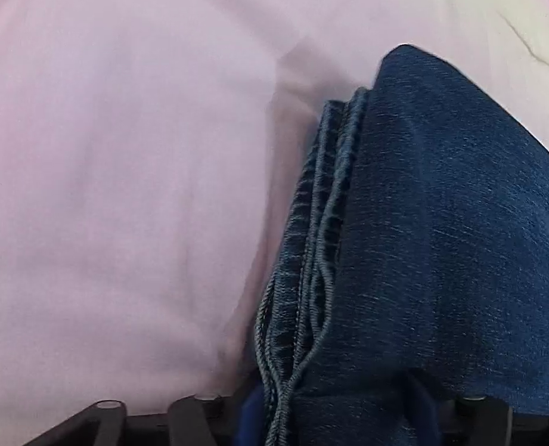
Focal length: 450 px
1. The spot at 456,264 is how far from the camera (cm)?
Approximately 15.8 cm.
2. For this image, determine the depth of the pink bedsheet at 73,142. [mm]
Close to 131 mm.
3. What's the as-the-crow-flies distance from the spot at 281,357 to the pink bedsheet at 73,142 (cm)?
About 9.8 cm apart.
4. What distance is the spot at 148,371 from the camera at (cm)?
The camera is 13.0 cm from the spot at 148,371.
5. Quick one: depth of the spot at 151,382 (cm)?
Looks like 13.0 cm.
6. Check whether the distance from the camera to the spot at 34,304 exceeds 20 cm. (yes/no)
No
